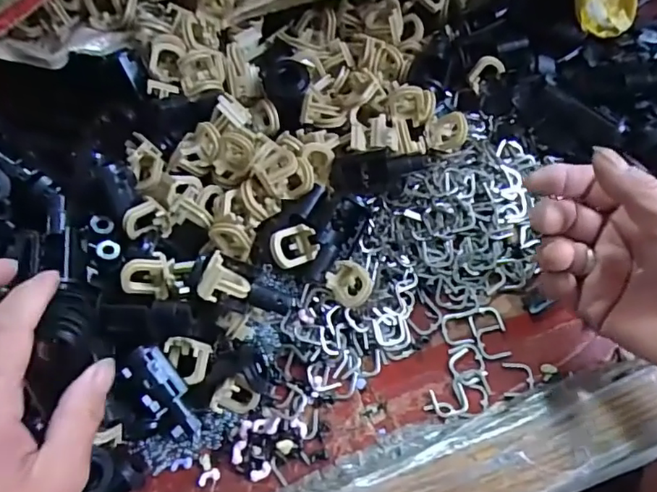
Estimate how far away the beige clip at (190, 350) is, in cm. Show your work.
Edges: (163, 351), (213, 351)
True size: about 2.6 cm
Size in pixels = 213 - 163 = 50 px
Focal length: about 550 px
Distance from the camera = focal length * true size / size in pixels = 550 * 2.6 / 50 = 28.6 cm
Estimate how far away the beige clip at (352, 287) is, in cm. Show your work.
Edges: (327, 272), (363, 304)
True size: about 2.8 cm
Size in pixels = sqrt((363 - 327)^2 + (304 - 272)^2) = 48 px
Distance from the camera = focal length * true size / size in pixels = 550 * 2.8 / 48 = 32.1 cm
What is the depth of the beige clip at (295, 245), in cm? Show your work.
Edges: (273, 259), (319, 244)
True size: about 2.7 cm
Size in pixels = sqrt((319 - 273)^2 + (259 - 244)^2) = 48 px
Distance from the camera = focal length * true size / size in pixels = 550 * 2.7 / 48 = 30.9 cm
